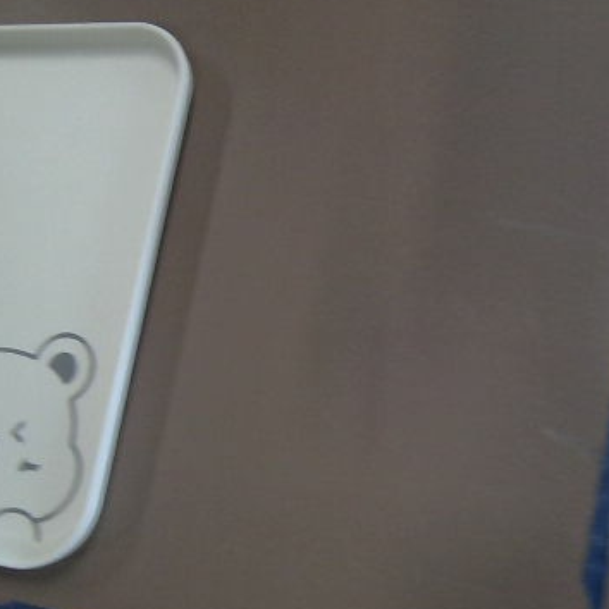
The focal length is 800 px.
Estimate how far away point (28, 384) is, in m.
0.384
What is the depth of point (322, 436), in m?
0.344
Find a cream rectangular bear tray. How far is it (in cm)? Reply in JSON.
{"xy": [9, 214], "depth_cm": 40.6}
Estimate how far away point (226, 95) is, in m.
0.388
